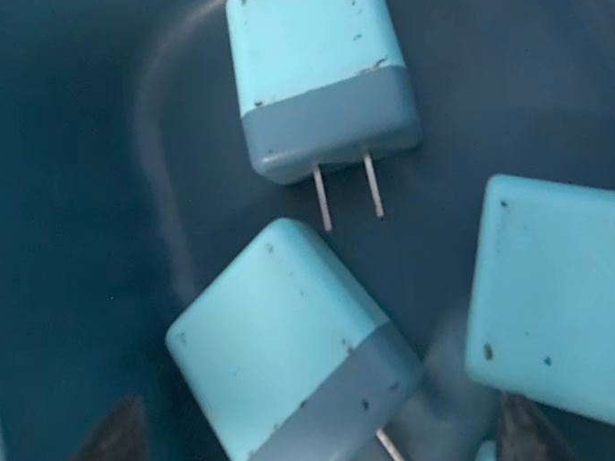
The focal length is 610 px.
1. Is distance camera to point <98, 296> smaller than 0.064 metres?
no
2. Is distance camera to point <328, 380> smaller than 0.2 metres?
yes
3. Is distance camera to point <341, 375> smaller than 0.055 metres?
no
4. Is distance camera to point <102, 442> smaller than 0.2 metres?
yes
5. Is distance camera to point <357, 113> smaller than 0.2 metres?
yes
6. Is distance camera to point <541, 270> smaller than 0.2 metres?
yes
